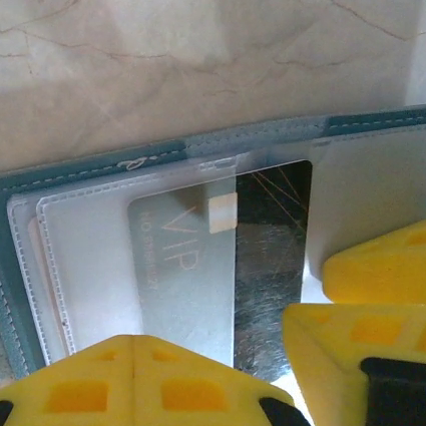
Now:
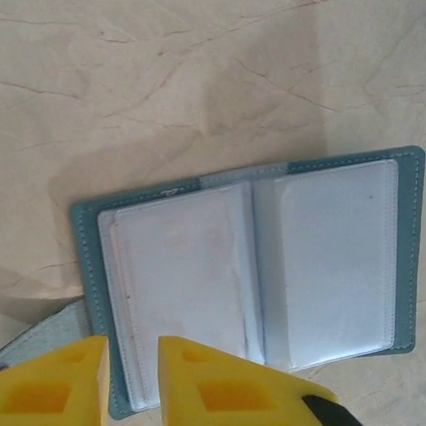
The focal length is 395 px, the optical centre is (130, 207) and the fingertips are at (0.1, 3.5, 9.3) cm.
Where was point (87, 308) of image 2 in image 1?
[0, 335]
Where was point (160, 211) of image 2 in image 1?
[116, 196]
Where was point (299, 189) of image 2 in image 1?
[342, 159]
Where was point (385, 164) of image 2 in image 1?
out of view
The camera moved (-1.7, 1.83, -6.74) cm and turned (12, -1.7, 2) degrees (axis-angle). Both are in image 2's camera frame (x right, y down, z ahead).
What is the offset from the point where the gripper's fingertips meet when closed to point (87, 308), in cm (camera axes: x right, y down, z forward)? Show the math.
Same point in image 1: (0, 335)
Lens distortion: small
With the camera's turn undone = (0, 335) rotated by (-12, 1.7, -2) degrees = (7, 438)
Parallax in y = 438 − 308 = 130 px
Pixels from centre = 438 − 207 = 231 px
Depth = (focal length × move down − pixels from centre × move ahead) ÷ parallax = (395 × 1.83 − 231 × (-6.74)) ÷ 130 = (722.85 − (-1556.94)) ÷ 130 = 2279.79 ÷ 130 = 17.5 cm
Right of the camera = (x − centre x) × depth ÷ focal length = (87 − 130) × 17.5 ÷ 395 = -1.9 cm
Down from the camera = (y − centre y) × depth ÷ focal length = (308 − 207) × 17.5 ÷ 395 = 4.5 cm
Offset = (right, down, depth) − fingertips = (-1.9, 4.5, 17.5) − (0.1, 3.5, 9.3) = (-2.0, 1.0, 8.2) cm
Between the fingers? no
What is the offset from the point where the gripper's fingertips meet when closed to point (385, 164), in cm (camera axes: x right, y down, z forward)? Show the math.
Same point in image 1: out of view, so can't triangulate
Depth by eye ≈ 17.2 cm
Right of the camera = (x − centre x) × depth ÷ focal length = (385 − 130) × 17.2 ÷ 395 = 11.1 cm
Down from the camera = (y − centre y) × depth ÷ focal length = (164 − 207) × 17.2 ÷ 395 = -1.9 cm
Offset = (right, down, depth) − fingertips = (11.1, -1.9, 17.2) − (0.1, 3.5, 9.3) = (11.0, -5.4, 7.9) cm
Between the fingers? no
